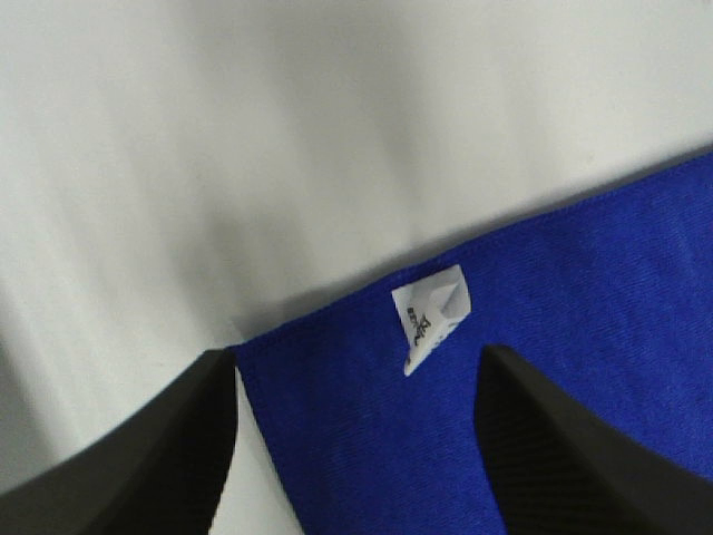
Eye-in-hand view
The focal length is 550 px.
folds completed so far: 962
### Tell me the distance from the viewpoint to the tag near (432, 315). I need it in centimeters. Roughly is fine.
17

### What distance separates point (104, 188) from the camera? I need it in centimeters. Roughly is fine.
18

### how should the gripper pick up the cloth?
Pinch it gently near an edge or corner and lift slowly so it doesn't slip or bunch up.

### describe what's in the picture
A blue cloth with a small white tag lies on a pale surface, with two dark gripper fingers at the bottom of the view.

### Estimate the true distance between the tag near (432, 315) and point (344, 382). I need it in centimeters. Roughly is fine.
4

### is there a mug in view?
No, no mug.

### From this vantage point, how far off is point (344, 382)? I need it in centimeters. Roughly is fine.
19

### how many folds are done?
962 folds

